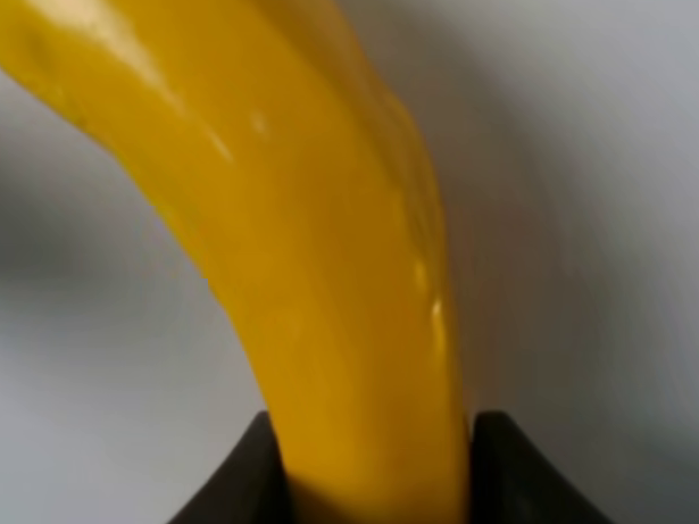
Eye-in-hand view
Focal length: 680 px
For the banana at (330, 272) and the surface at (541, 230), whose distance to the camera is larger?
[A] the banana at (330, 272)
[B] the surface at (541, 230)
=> B
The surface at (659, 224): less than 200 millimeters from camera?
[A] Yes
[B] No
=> A
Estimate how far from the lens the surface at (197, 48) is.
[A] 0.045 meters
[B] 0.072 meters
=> B
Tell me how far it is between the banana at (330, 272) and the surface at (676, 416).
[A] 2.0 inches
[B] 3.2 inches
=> B
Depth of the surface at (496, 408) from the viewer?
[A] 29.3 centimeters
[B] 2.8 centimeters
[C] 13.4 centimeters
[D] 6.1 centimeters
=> C
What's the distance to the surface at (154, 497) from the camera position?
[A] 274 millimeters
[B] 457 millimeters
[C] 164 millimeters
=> C
